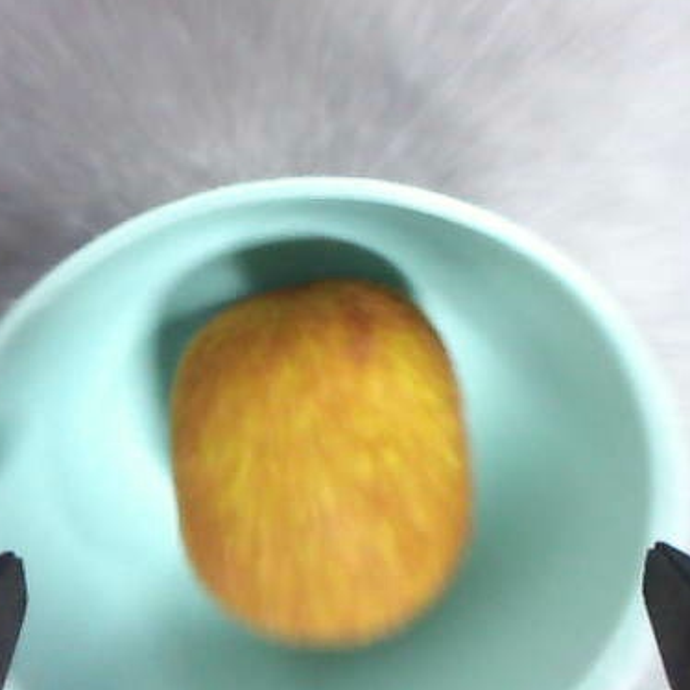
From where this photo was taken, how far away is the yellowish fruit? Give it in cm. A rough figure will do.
Approximately 15 cm

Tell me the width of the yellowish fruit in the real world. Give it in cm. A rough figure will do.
Approximately 6 cm

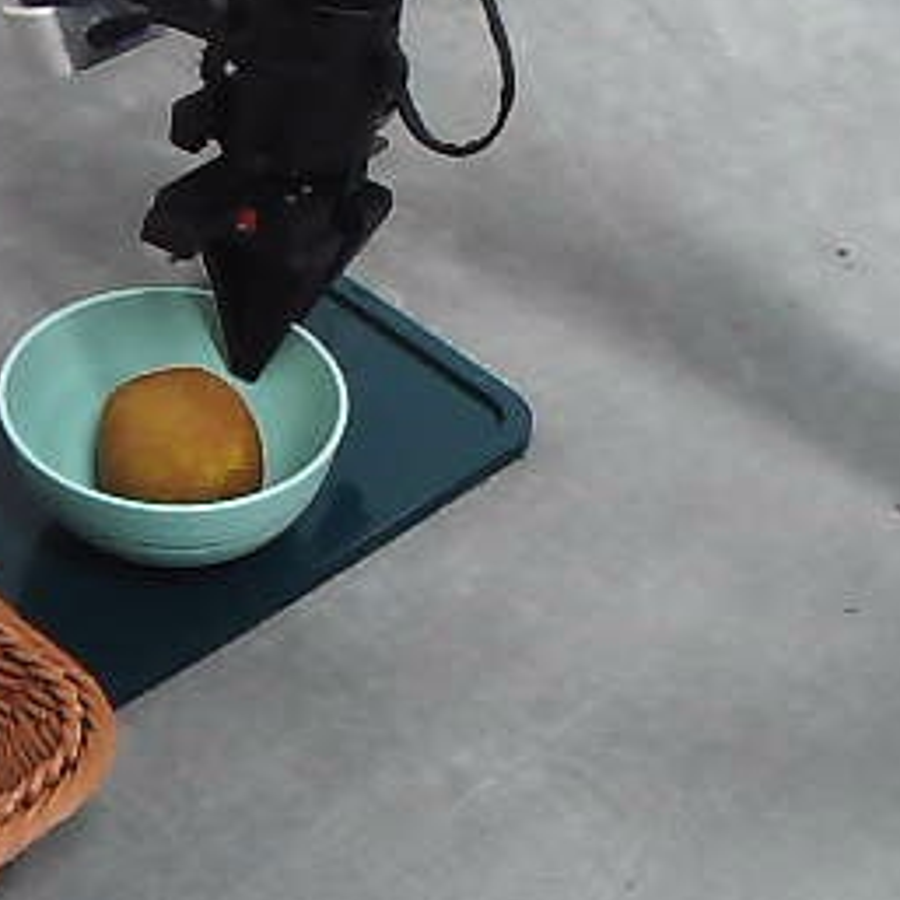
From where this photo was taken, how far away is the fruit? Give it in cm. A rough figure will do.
Approximately 56 cm

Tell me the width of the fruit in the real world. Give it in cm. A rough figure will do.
Approximately 6 cm

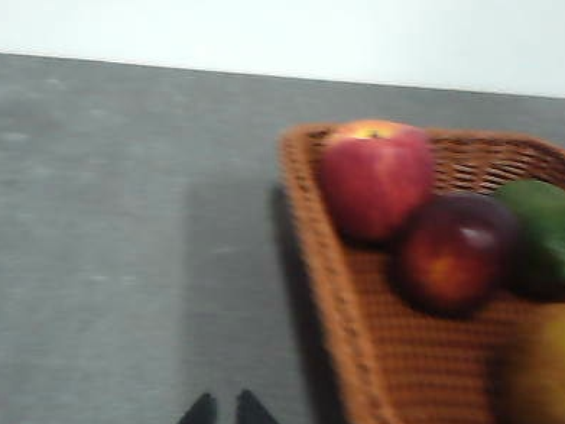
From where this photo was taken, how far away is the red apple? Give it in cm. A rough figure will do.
Approximately 37 cm

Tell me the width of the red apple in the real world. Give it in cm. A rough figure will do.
Approximately 6 cm

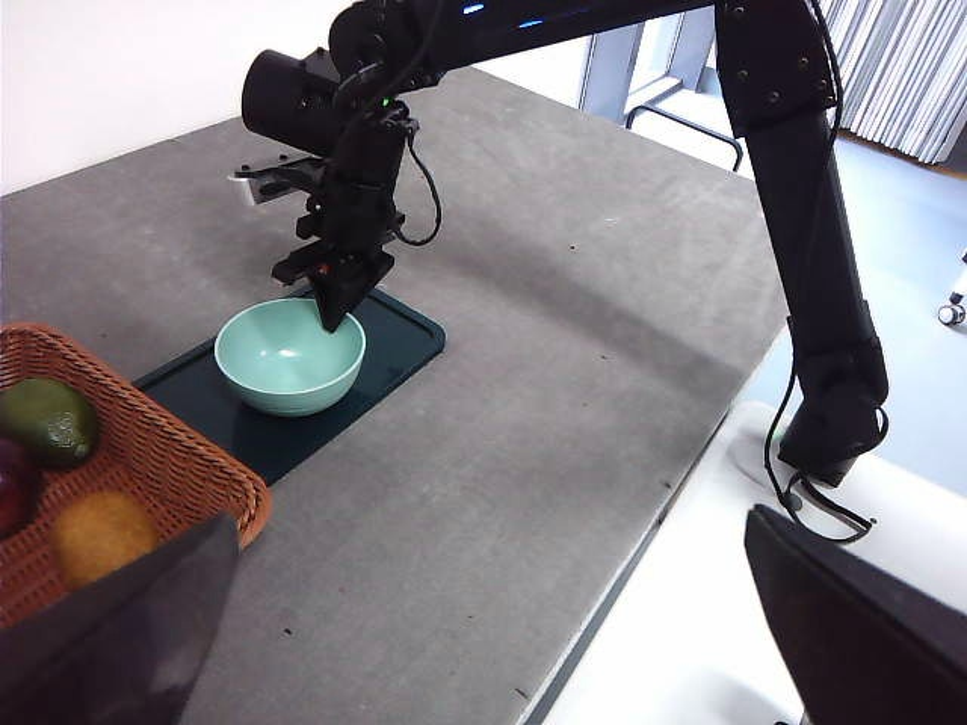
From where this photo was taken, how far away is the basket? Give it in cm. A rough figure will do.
Approximately 50 cm

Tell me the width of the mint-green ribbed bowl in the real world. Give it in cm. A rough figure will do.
Approximately 12 cm

